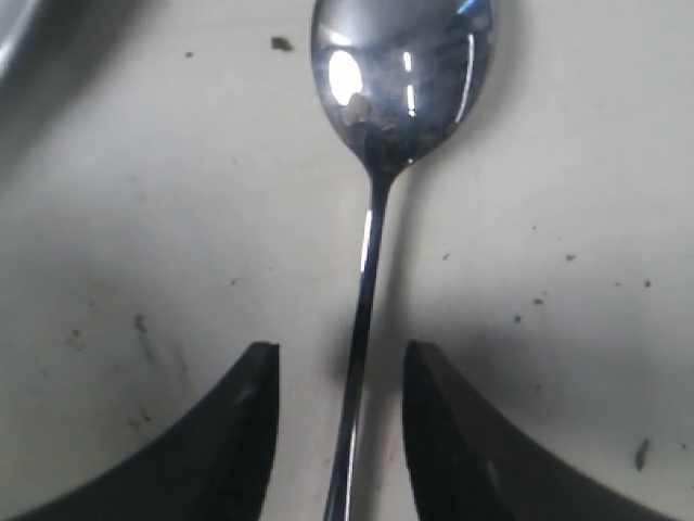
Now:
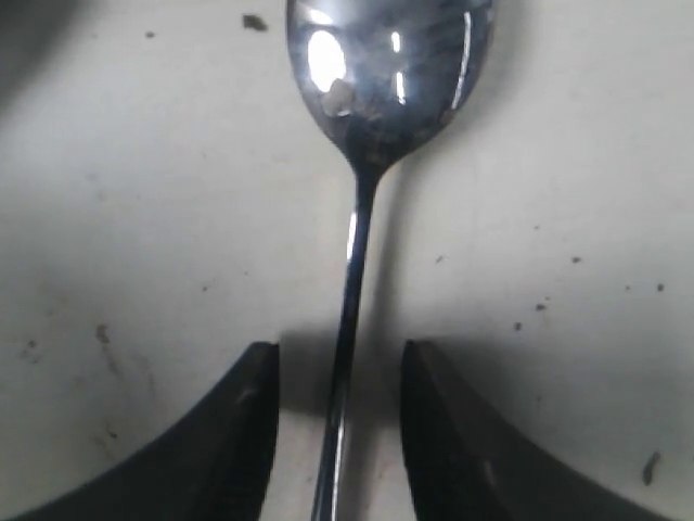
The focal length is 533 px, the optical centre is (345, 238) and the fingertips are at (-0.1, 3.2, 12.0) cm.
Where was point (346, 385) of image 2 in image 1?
[361, 369]
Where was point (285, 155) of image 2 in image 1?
[307, 161]
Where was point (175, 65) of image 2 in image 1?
[210, 81]
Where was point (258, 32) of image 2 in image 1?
[285, 52]
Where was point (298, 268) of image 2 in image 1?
[318, 264]
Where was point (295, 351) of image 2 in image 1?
[315, 338]
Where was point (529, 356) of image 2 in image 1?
[528, 347]
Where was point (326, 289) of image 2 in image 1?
[343, 282]
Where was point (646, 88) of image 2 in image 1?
[630, 102]
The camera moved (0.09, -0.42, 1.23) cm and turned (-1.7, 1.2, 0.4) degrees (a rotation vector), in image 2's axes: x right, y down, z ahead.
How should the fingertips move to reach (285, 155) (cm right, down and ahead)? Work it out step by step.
Match in image 1: (307, 161)
Lens distortion: small
With the camera's turn undone = (307, 161) rotated by (1.7, -1.2, -0.4) degrees = (295, 145)
Disparity in x = 295 - 285 = 10 px
Pixels from centre = 295 - 345 = -50 px
Depth = (focal length * move right - pixels from centre * move ahead) / disparity = (533 * 0.09 - (-50) * 1.23) / 10 = (47.97 - (-61.5)) / 10 = 109.47 / 10 = 10.9 cm
Right of the camera = (x - centre x) * depth / focal length = (285 - 345) * 10.9 / 533 = -1.2 cm
Down from the camera = (y - centre y) * depth / focal length = (155 - 238) * 10.9 / 533 = -1.7 cm
From the fingertips = (right, down, depth) - fingertips = (-1.2, -1.7, 10.9) - (-0.1, 3.2, 12.0) = (-1.1, -4.9, -1.1) cm
If I closed now, would that point be between the fingertips? no
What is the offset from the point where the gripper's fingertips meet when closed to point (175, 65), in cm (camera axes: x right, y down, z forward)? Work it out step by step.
Match in image 1: (210, 81)
Lens distortion: small
With the camera's turn undone = (210, 81) rotated by (1.7, -1.2, -0.4) degrees = (196, 64)
Disparity in x = 196 - 175 = 21 px
Pixels from centre = 196 - 345 = -149 px
Depth = (focal length * move right - pixels from centre * move ahead) / disparity = (533 * 0.09 - (-149) * 1.23) / 21 = (47.97 - (-183.27)) / 21 = 231.24 / 21 = 11.0 cm
Right of the camera = (x - centre x) * depth / focal length = (175 - 345) * 11.0 / 533 = -3.5 cm
Down from the camera = (y - centre y) * depth / focal length = (65 - 238) * 11.0 / 533 = -3.6 cm
From the fingertips = (right, down, depth) - fingertips = (-3.5, -3.6, 11.0) - (-0.1, 3.2, 12.0) = (-3.4, -6.8, -1.0) cm
If I closed now, would that point be between the fingertips? no
